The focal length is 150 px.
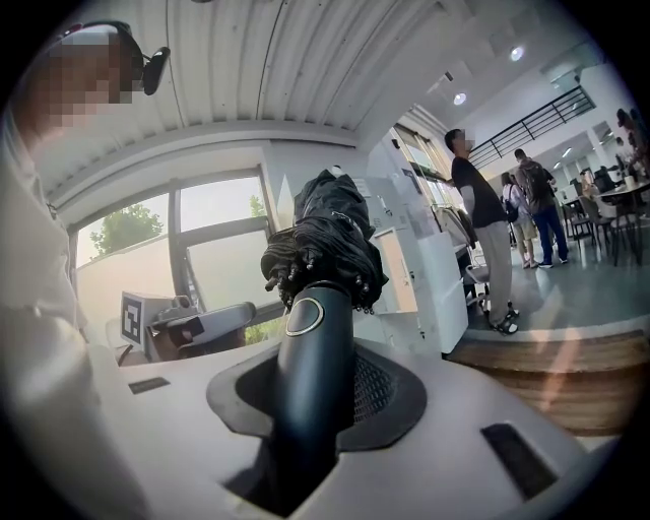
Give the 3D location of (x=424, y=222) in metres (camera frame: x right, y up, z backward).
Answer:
(1.066, 0.386, -1.428)

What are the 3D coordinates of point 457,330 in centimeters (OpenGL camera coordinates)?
(125.9, -66.8, -108.6)

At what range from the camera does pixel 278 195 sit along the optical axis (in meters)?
1.275

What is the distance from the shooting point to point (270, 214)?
1499mm

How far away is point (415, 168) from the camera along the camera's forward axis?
301.0 cm

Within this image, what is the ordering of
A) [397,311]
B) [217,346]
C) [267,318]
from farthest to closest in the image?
1. [267,318]
2. [397,311]
3. [217,346]

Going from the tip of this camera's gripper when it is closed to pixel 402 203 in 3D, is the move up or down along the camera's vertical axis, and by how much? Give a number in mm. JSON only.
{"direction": "up", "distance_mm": 563}

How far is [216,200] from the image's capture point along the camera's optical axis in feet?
4.407

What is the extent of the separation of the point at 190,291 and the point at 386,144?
3469mm

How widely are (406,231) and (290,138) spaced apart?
1.534m

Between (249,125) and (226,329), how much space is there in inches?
72.31

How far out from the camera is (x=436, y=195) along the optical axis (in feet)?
10.549

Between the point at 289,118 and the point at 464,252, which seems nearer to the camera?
the point at 289,118

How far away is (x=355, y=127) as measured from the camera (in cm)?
168.8

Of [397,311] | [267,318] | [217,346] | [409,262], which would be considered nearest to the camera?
[217,346]

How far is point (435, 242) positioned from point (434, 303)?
1.686 ft

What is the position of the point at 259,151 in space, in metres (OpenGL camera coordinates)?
(-0.664, 1.125, -1.341)

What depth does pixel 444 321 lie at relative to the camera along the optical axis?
3.373 feet

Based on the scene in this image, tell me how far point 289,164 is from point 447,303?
6.405 ft

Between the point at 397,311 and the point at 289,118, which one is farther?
the point at 289,118

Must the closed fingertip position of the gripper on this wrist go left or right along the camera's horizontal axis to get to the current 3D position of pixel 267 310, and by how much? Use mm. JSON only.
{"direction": "left", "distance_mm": 492}

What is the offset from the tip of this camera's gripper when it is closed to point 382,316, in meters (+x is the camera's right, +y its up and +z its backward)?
(0.362, -0.289, -0.749)

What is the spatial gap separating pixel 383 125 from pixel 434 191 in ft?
9.087

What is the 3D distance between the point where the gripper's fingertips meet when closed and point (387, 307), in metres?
0.794

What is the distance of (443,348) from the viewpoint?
1041mm

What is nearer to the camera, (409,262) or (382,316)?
(382,316)

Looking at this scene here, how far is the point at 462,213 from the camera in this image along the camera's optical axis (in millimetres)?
2172
